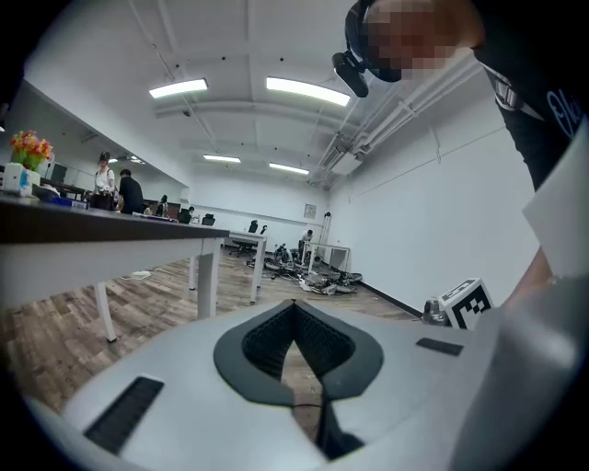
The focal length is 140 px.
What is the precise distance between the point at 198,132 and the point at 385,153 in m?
4.924

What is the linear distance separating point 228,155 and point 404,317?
551.3 centimetres

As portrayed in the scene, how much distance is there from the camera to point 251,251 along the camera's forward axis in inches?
186.72

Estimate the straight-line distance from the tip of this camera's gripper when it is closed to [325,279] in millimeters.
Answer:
2859

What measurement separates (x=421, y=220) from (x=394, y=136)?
72.95 inches

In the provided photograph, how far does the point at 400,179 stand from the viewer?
6.404 feet

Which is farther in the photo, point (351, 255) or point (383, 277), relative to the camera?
point (351, 255)

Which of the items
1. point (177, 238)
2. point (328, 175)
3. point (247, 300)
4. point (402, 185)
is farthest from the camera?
point (328, 175)

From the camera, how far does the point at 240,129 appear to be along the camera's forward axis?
10.089 feet

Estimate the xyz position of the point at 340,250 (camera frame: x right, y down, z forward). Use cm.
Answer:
(134.3, 48.6, 378.7)

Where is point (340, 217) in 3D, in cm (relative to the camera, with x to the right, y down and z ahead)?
(148.3, -50.1, 418.6)

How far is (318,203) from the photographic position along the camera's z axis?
5.335m

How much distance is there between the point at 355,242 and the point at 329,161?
2.208 meters

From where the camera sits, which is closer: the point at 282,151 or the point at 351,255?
the point at 351,255

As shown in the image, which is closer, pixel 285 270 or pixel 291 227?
pixel 285 270

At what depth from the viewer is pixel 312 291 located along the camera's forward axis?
1.989m

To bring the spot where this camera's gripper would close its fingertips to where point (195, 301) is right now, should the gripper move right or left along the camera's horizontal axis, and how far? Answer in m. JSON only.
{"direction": "left", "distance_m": 0.946}

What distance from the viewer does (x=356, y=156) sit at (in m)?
2.808

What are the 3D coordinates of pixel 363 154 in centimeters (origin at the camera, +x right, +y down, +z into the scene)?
(162.6, -181.4, 270.5)

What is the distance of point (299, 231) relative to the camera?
528.3cm

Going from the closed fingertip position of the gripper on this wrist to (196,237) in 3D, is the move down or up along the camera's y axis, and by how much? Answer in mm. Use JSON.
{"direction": "up", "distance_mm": 44}

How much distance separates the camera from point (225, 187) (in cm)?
485.5

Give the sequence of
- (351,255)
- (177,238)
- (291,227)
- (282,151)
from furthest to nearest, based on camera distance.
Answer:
(291,227) → (282,151) → (351,255) → (177,238)

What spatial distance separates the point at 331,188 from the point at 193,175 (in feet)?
18.263

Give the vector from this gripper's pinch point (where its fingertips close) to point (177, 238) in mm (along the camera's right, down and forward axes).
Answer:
(-211, -44, 93)

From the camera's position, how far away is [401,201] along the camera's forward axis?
1923 mm

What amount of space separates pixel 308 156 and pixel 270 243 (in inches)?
129.56
